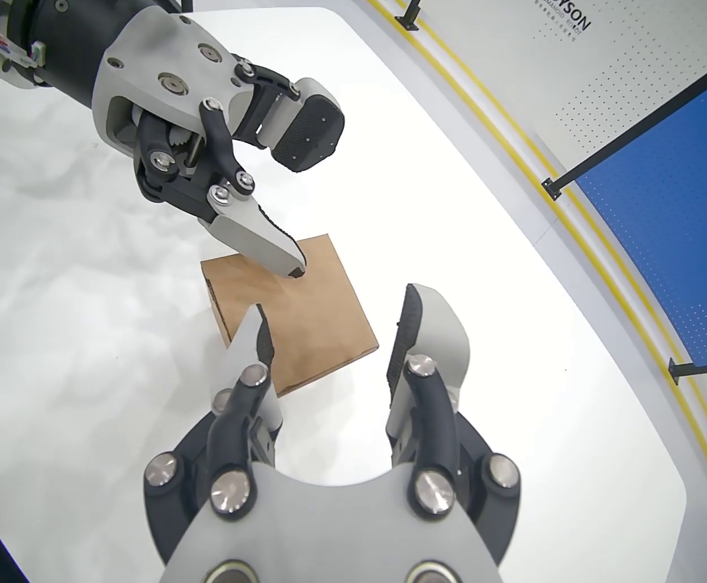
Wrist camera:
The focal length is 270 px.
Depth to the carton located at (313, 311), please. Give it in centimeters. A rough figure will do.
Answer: 16 cm from the camera.
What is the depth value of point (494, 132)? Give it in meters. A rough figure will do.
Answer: About 1.72 m.
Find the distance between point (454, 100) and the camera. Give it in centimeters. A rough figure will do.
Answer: Close to 173 cm.
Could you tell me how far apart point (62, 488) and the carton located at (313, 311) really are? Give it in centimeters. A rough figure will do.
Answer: ~19 cm
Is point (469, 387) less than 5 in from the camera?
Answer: no
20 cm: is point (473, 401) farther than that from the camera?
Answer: yes
